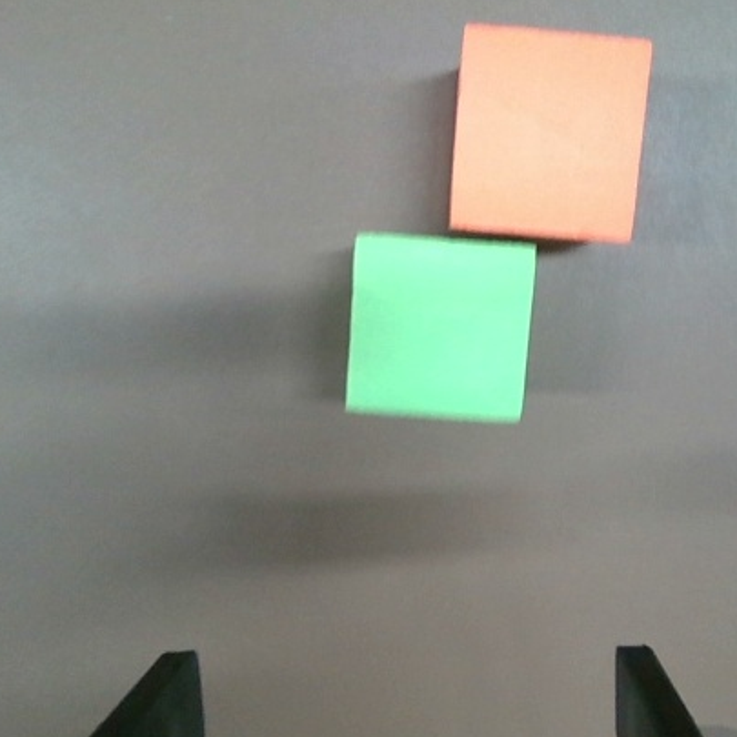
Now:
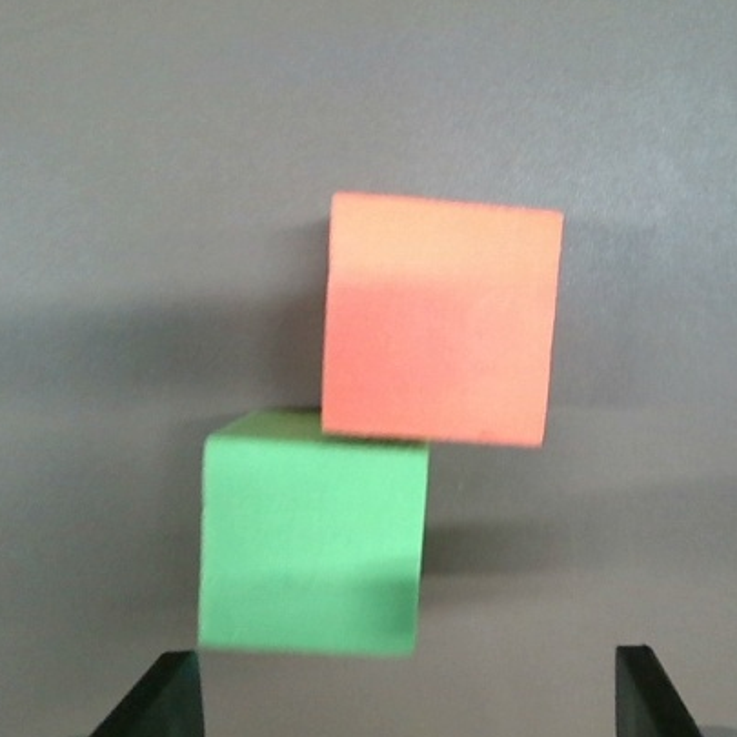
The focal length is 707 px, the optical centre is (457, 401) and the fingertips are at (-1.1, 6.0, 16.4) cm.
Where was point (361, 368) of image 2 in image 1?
[485, 172]
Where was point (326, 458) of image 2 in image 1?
[453, 251]
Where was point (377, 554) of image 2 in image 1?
[493, 334]
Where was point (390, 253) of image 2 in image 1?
[510, 75]
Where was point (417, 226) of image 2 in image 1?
[532, 52]
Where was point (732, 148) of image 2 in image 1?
out of view
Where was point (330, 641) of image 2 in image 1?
[452, 406]
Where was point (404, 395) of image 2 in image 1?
[519, 196]
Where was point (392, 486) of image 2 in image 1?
[506, 276]
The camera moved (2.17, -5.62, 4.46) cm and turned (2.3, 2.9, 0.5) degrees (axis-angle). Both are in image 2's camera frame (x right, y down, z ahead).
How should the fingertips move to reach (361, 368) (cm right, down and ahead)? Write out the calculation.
In image 1: (485, 172)
Lens distortion: small
Corrected for the turn = (485, 172) rotated by (-2.3, -2.9, -0.5) degrees = (447, 203)
Shift in y = 203 - 368 = -165 px
Pixels from centre = 203 - 401 = -198 px
Depth = (focal length × move down - pixels from centre × move ahead) / shift = (707 × (-5.62) - (-198) × 4.46) / (-165) = (-3973.34 - (-883.08)) / (-165) = -3090.26 / (-165) = 18.7 cm
Right of the camera = (x - centre x) × depth / focal length = (361 - 457) × 18.7 / 707 = -2.5 cm
Down from the camera = (y - centre y) × depth / focal length = (368 - 401) × 18.7 / 707 = -0.9 cm
From the fingertips = (right, down, depth) - fingertips = (-2.5, -0.9, 18.7) - (-1.1, 6.0, 16.4) = (-1.4, -6.9, 2.3) cm
Between the fingers? no
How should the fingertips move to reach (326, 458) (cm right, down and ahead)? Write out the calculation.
In image 1: (453, 251)
Lens distortion: small
Corrected for the turn = (453, 251) rotated by (-2.3, -2.9, -0.5) degrees = (416, 280)
Shift in y = 280 - 458 = -178 px
Pixels from centre = 280 - 401 = -121 px
Depth = (focal length × move down - pixels from centre × move ahead) / shift = (707 × (-5.62) - (-121) × 4.46) / (-178) = (-3973.34 - (-539.66)) / (-178) = -3433.68 / (-178) = 19.3 cm
Right of the camera = (x - centre x) × depth / focal length = (326 - 457) × 19.3 / 707 = -3.6 cm
Down from the camera = (y - centre y) × depth / focal length = (458 - 401) × 19.3 / 707 = 1.6 cm
From the fingertips = (right, down, depth) - fingertips = (-3.6, 1.6, 19.3) - (-1.1, 6.0, 16.4) = (-2.5, -4.4, 2.9) cm
Between the fingers? no
